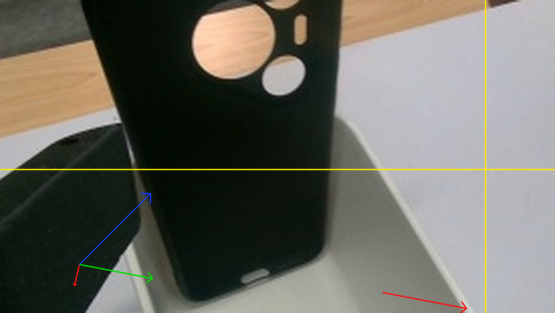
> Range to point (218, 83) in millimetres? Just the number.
154
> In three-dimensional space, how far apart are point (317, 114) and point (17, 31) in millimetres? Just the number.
1421
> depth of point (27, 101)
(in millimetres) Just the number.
336
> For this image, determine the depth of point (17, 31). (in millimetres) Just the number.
1336
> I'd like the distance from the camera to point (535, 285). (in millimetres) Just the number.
238
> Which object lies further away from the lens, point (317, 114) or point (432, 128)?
point (432, 128)
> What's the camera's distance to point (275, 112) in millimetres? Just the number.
170
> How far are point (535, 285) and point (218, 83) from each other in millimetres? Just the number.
216
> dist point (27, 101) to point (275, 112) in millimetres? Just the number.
245
